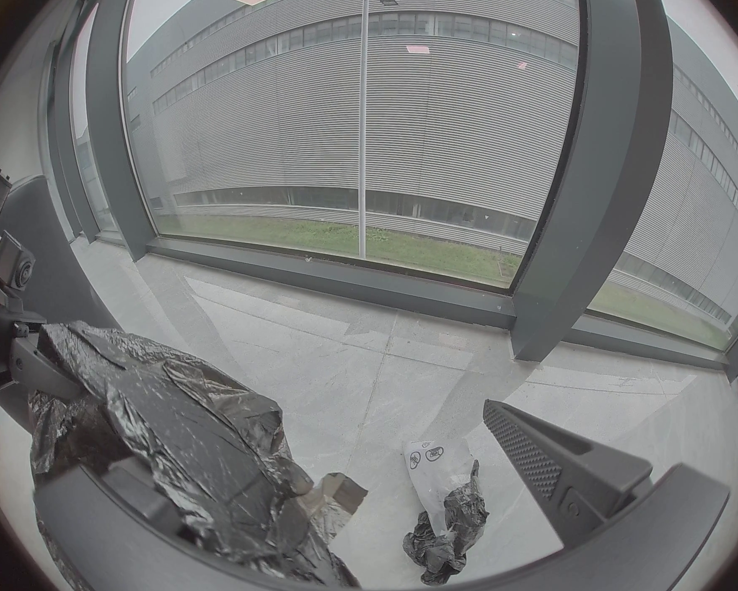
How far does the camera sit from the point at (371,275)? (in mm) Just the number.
512
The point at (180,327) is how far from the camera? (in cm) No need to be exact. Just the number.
44
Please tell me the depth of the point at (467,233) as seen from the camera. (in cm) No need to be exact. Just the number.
43
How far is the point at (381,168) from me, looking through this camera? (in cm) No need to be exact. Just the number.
40
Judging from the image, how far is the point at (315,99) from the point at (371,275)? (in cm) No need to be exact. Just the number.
40
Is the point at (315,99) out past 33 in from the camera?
Nope.
